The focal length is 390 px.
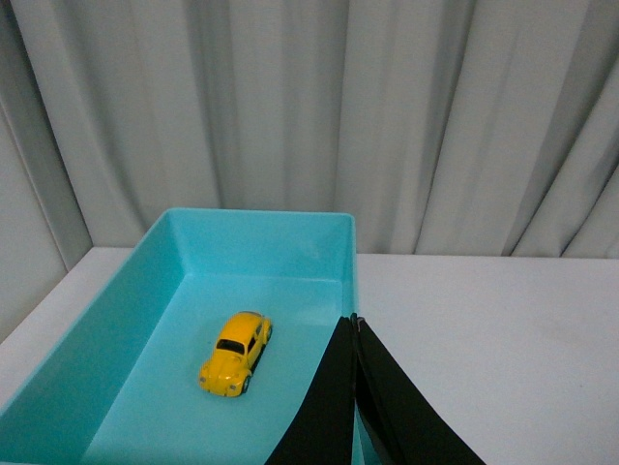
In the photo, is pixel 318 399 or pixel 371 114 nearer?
pixel 318 399

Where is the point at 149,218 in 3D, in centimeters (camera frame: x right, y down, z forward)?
(-23.9, -2.9, 57.5)

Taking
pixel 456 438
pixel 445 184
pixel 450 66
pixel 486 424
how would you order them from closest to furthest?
1. pixel 456 438
2. pixel 486 424
3. pixel 450 66
4. pixel 445 184

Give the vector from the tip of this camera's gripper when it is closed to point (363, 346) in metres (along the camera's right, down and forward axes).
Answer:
(0.003, 0.002, -0.017)

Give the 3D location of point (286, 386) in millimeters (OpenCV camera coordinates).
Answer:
(-23, 149, 389)

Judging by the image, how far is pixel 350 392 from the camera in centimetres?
7.2

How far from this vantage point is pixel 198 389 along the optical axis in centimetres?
38.5

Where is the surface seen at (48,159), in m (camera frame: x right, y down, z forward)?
(-0.338, -0.102, 0.496)

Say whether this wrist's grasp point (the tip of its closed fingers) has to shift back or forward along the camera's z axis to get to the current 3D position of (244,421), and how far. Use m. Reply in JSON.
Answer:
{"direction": "forward", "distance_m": 0.255}

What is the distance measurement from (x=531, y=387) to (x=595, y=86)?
0.343 m

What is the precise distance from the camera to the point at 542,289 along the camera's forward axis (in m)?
0.526

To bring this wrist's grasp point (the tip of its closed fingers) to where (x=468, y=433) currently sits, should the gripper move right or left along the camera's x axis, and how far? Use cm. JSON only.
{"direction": "right", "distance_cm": 14.0}

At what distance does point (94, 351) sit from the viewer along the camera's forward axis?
0.339 metres

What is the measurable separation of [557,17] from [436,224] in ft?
0.885

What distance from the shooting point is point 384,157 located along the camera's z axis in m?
0.494

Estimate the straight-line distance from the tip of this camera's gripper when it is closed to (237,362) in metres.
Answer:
0.298

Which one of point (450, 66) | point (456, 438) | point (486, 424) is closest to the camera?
point (456, 438)

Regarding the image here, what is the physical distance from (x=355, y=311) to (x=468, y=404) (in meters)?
0.164

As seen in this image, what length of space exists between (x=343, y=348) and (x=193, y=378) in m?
0.359

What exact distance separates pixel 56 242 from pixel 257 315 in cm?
31.9

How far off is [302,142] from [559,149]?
0.324 meters

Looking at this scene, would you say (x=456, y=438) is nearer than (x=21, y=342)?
Yes

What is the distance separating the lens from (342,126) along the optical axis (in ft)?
1.533

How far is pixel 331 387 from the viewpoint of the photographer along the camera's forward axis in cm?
7.3

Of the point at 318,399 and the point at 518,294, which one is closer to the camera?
the point at 318,399

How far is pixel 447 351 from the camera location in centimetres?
43.7

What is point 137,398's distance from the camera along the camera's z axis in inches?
14.78
